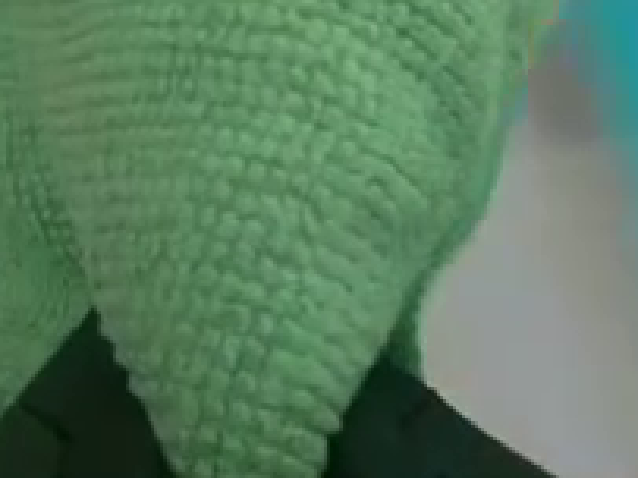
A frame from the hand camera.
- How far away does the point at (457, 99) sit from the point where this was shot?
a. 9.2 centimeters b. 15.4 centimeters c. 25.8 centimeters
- a
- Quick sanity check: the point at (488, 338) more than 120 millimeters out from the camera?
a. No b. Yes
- b
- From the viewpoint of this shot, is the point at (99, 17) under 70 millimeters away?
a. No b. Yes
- a
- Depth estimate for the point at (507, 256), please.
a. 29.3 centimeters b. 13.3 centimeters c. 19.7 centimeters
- a
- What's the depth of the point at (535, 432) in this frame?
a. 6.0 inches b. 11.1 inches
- b
